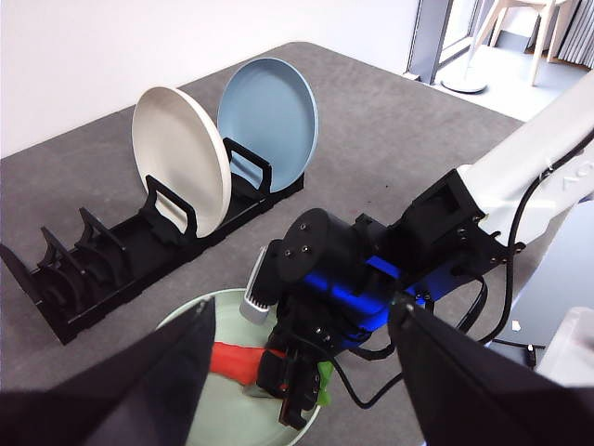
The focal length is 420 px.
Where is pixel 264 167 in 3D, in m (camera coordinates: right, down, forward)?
(-0.062, -0.086, 0.650)

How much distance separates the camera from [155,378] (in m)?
0.091

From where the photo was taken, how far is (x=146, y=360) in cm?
9.1

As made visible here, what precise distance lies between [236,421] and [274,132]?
1.390 feet

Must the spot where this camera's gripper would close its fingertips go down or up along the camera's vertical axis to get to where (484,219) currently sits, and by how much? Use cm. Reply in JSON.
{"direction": "up", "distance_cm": 3.0}

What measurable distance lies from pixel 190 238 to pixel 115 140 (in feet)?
1.169

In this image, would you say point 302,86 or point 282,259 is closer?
point 282,259

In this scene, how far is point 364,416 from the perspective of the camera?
0.443 metres

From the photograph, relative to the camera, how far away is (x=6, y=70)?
2.315 feet

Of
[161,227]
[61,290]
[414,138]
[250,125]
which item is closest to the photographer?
[61,290]

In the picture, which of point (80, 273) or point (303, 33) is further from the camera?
point (303, 33)

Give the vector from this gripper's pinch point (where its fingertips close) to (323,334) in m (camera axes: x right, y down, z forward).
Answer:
(0.017, 0.067, 0.224)

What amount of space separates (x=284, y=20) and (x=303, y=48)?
0.085 metres

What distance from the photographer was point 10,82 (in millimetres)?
722

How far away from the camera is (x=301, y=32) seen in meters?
1.190

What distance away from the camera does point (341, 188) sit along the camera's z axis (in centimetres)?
71.7

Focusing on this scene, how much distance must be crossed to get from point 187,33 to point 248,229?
54.1 cm

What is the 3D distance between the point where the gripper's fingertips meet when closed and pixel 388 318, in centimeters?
3.1

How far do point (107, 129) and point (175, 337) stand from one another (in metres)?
0.851

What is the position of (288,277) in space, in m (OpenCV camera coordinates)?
(-0.013, 0.043, 0.336)

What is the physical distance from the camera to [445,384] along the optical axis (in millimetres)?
96

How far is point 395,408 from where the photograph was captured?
45.0 centimetres

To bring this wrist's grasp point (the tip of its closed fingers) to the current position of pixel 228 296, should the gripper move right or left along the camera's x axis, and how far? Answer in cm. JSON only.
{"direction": "left", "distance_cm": 9.2}

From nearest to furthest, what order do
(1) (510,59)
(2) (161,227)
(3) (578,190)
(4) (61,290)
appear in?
(3) (578,190), (4) (61,290), (2) (161,227), (1) (510,59)

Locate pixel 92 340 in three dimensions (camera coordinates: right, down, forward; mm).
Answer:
(-252, 139, 505)

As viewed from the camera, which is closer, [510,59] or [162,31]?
[162,31]

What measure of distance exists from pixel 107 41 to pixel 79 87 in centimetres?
10.4
